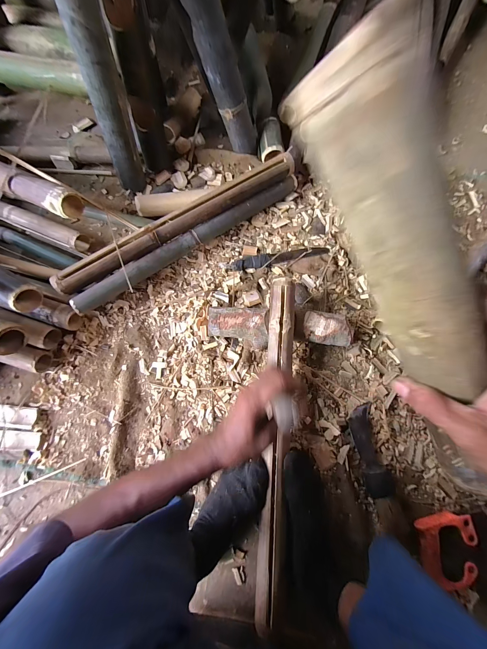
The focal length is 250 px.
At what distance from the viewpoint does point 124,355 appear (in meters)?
0.613

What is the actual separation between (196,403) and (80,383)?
0.924 ft

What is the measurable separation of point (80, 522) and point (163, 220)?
22.43 inches

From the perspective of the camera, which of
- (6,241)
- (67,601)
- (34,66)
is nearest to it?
(67,601)

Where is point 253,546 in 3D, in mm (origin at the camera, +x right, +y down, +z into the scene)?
(20, 443, 501)

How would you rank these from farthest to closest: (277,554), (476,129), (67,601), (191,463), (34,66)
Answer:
(476,129)
(34,66)
(277,554)
(191,463)
(67,601)

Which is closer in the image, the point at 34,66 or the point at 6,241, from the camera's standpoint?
the point at 34,66

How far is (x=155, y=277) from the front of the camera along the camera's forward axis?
0.665m

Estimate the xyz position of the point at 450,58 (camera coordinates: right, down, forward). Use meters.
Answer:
(0.681, -0.877, 0.827)

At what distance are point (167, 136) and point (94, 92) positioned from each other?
244 millimetres

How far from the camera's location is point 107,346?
623 mm

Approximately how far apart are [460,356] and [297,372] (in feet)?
1.353

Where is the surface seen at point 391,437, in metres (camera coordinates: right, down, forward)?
(0.326, 0.248, 0.552)

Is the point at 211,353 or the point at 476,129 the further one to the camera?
the point at 476,129

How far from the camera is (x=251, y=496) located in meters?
0.465

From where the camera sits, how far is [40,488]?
1.754ft

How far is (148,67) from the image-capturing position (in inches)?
22.38

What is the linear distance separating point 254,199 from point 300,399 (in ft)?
1.701

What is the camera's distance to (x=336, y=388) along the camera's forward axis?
583 mm

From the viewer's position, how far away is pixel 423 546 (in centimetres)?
48.5

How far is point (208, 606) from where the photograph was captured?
1.562 feet

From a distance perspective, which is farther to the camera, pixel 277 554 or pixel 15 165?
pixel 15 165

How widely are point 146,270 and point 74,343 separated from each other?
0.255 meters
